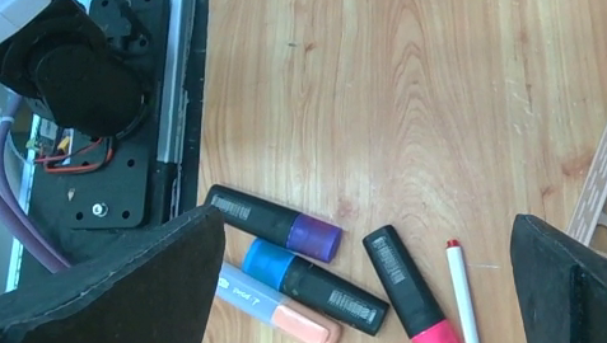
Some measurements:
| distance from camera to the surface at 340,242 | 388 mm |
| the surface at 255,273 observed depth | 392 mm |
| farther from lens, the surface at 89,104 or the surface at 93,178 | The surface at 93,178 |
| range to the surface at 13,211 | 462 mm |
| distance from camera to the surface at 27,238 | 448 mm |
